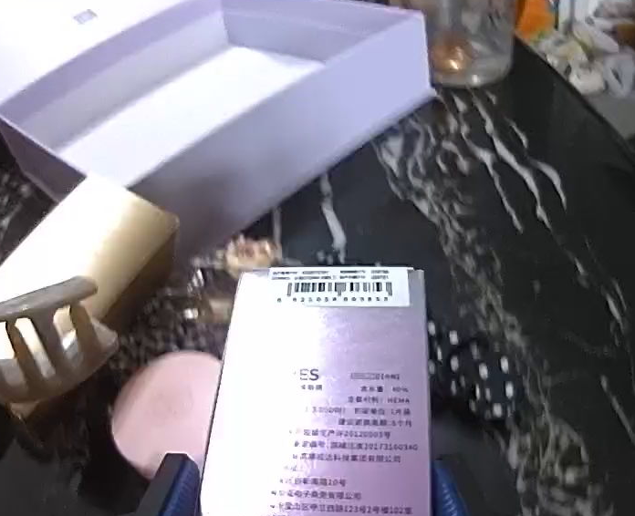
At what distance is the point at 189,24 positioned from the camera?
453 millimetres

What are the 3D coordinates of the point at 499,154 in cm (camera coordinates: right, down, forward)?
(10.3, -6.0, 30.5)

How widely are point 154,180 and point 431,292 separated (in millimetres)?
131

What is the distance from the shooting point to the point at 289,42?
0.432 metres

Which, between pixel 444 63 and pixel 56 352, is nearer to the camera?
pixel 56 352

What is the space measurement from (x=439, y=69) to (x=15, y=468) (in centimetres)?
34.2

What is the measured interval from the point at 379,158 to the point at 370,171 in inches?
0.59

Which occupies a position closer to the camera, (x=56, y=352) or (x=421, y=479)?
(x=421, y=479)

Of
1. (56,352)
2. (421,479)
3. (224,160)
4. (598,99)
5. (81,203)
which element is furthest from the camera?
(598,99)

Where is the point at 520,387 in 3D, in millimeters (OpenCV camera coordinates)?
(72, 45, 187)

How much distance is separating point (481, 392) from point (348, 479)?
3.39 inches

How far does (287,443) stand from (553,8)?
216.6 centimetres

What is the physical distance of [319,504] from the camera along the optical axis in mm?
106

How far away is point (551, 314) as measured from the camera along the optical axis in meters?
0.219

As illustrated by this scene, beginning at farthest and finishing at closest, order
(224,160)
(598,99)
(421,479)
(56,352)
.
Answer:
(598,99) → (224,160) → (56,352) → (421,479)

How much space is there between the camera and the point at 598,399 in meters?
0.186

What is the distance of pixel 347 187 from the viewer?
0.303 m

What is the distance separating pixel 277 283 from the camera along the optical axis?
5.85 inches

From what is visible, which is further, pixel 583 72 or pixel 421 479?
pixel 583 72

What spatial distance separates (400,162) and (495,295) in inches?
4.38

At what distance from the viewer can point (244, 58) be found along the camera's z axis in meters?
0.455

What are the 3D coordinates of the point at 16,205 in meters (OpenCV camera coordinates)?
(-0.219, -0.043, 0.369)

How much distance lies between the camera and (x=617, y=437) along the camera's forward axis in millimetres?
174
